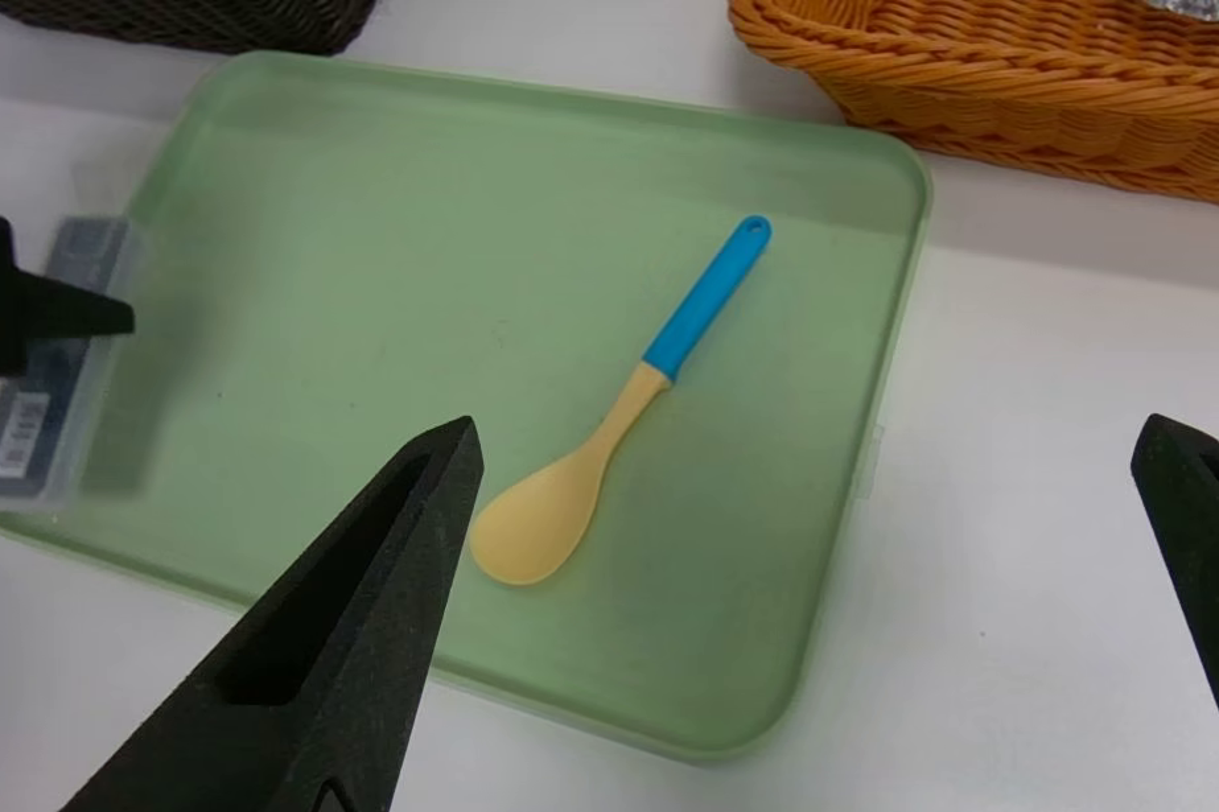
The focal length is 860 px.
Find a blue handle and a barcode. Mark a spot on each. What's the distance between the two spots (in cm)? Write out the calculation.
Blue handle: pixel (686, 328), depth ≈ 34.4 cm
Barcode: pixel (28, 411), depth ≈ 33.4 cm
Offset across the image ≈ 26.1 cm
Depth offset = 34.4 - 33.4 = 1.0 cm
Straight-line distance = √(offset across the image² + depth offset²) = √(26.1² + 1.0²) = 26.1 cm
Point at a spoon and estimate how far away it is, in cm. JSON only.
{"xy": [532, 523], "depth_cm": 33.7}
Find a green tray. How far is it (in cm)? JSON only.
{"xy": [439, 235], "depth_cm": 40.0}
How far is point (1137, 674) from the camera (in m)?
0.293
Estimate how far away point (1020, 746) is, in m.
0.291
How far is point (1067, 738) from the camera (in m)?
0.289
